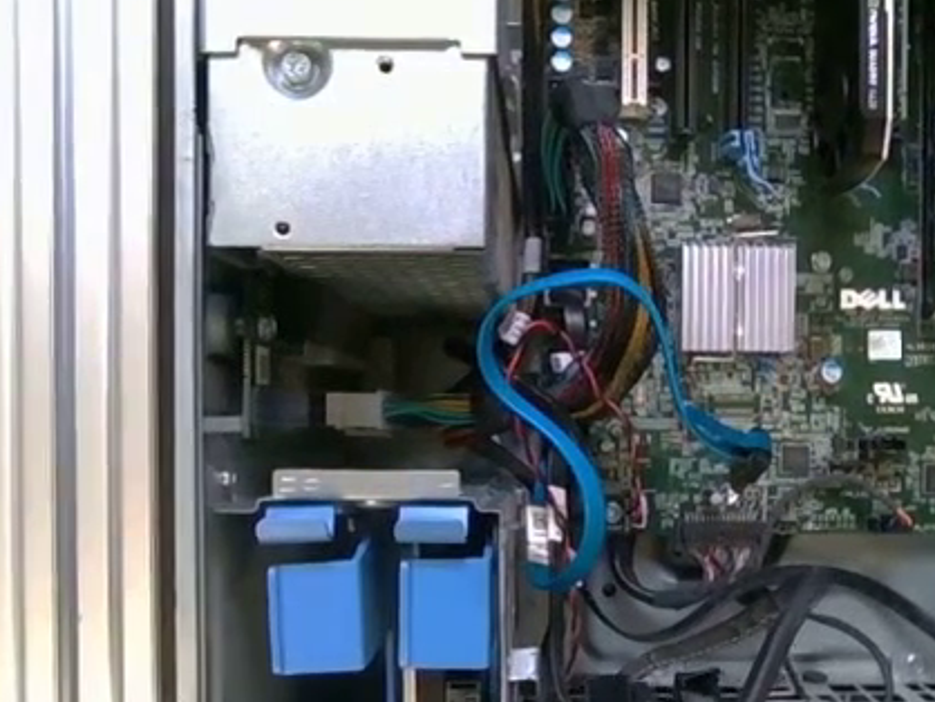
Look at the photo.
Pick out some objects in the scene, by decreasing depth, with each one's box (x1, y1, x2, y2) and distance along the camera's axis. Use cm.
black cable: [606, 534, 714, 610], 34.7 cm
silver heat sink: [680, 241, 796, 355], 33.8 cm

